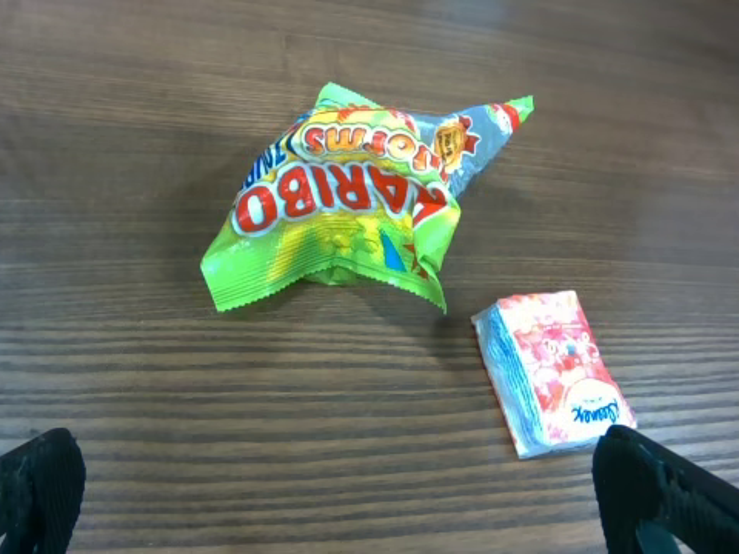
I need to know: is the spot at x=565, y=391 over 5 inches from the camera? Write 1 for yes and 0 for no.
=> 1
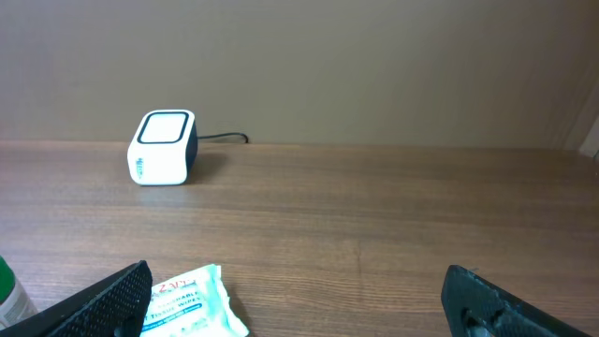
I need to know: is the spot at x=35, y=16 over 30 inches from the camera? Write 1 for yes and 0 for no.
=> 0
